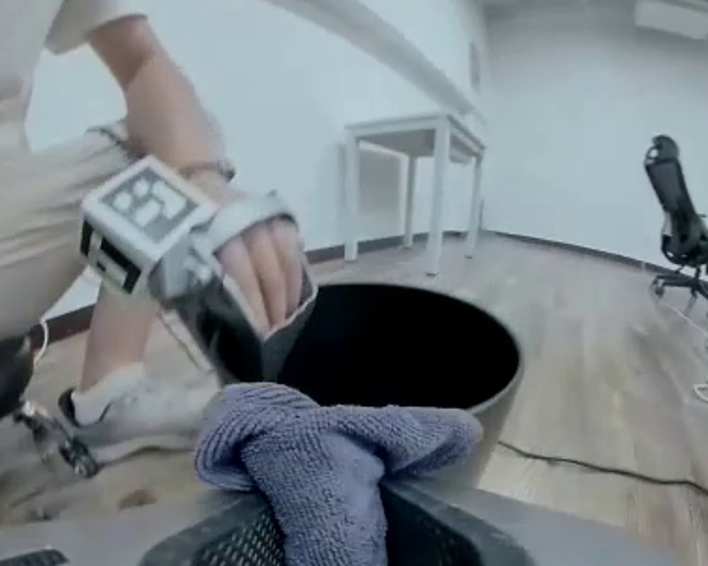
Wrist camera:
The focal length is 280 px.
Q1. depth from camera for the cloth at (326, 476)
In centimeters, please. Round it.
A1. Approx. 7 centimeters

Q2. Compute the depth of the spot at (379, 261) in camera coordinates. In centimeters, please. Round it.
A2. Approx. 176 centimeters

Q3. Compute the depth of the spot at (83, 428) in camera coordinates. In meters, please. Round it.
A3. Approx. 0.27 meters

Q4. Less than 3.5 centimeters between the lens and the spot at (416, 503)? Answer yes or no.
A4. No

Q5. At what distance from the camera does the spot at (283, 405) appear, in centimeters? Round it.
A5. Approx. 8 centimeters

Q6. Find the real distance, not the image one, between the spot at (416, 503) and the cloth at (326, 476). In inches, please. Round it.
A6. Approx. 1 inch

